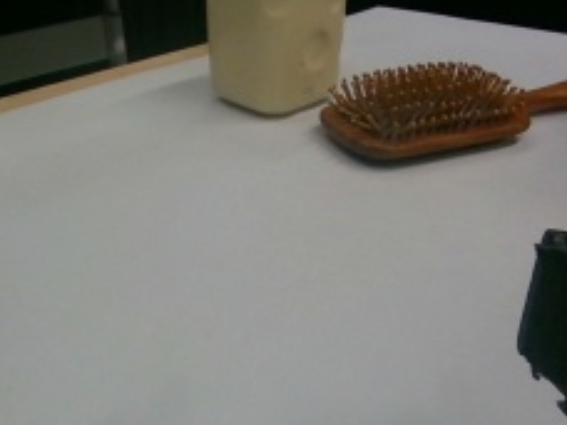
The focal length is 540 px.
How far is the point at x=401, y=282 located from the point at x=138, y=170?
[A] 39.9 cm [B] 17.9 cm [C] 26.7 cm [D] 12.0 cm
[B] 17.9 cm
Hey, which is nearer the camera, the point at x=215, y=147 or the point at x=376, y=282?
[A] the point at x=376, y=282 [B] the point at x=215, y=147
[A] the point at x=376, y=282
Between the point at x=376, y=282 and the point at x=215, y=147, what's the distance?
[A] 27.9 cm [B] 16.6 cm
[B] 16.6 cm
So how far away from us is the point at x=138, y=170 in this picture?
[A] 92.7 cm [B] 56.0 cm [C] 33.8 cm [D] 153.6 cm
[C] 33.8 cm
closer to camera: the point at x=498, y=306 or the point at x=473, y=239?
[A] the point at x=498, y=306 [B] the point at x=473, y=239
[A] the point at x=498, y=306
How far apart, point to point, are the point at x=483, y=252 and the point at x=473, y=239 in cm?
1.1 cm
